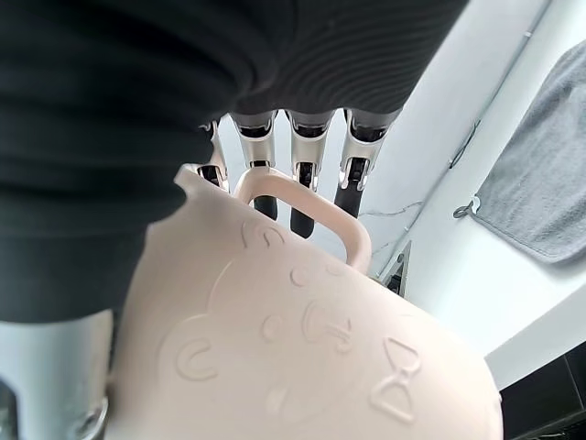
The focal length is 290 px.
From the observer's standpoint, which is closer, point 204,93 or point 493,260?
point 204,93

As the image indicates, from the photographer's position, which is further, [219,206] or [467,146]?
[467,146]

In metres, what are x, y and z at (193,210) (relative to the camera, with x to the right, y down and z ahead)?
(-0.026, -0.007, 0.087)

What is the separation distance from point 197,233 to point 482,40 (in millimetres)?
679

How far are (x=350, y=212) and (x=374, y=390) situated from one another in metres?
0.108

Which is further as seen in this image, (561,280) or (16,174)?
(561,280)

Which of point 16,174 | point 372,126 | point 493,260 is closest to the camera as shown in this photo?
point 16,174

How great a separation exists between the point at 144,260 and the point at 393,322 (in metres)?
0.072

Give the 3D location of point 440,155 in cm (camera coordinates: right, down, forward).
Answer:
(35.9, -17.7, 64.3)

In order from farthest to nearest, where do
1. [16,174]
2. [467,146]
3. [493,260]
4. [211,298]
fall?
[467,146] > [493,260] > [211,298] > [16,174]

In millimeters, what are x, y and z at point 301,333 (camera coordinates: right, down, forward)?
(6, 26, 77)

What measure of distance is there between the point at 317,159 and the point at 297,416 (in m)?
0.113

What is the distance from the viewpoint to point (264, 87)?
65 mm

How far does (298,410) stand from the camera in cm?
6.9

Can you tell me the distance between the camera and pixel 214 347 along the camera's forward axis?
0.070 meters

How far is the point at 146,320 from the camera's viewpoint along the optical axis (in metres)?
0.071

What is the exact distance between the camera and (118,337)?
0.226 ft

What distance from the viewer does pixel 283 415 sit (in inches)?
2.67

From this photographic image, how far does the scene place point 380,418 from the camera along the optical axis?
0.234 feet

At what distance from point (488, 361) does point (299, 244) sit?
0.870 ft

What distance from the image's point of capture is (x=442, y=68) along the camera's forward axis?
56.2 centimetres

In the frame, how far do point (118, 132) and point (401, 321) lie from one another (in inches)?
3.34

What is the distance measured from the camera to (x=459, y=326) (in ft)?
1.030
